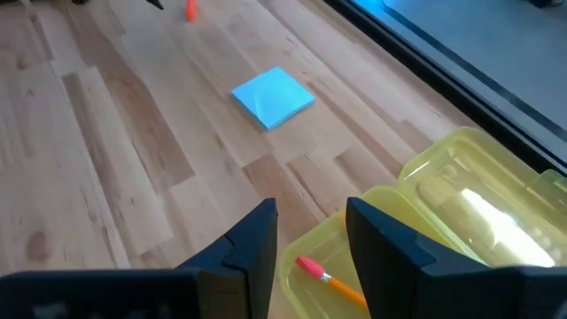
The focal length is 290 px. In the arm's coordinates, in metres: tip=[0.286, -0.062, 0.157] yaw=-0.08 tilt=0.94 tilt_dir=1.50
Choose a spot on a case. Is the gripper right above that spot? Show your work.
Case: at (443, 204)
Where the gripper would land: (302, 287)
Gap right in the image ≈ 0.148 m
Gap up in the image ≈ 0.081 m
Image right, in the arm's axes = (cos(yaw), sin(yaw)) = (cos(-0.08), sin(-0.08)) = (0.997, -0.080)
Image up, in the arm's axes = (-sin(yaw), cos(yaw)) = (0.080, 0.997)
Move = gap right × image right + gap up × image up = 0.148 × (0.997, -0.080) + 0.081 × (0.080, 0.997) = (0.154, 0.069) m
Goal = tip + move = (0.286, -0.062) + (0.154, 0.069) = (0.440, 0.007) m
Length of the move = √(0.154² + 0.069²) = 0.169 m
Lined up (within 0.02 m)? 0.169 ≥ 0.02, so no
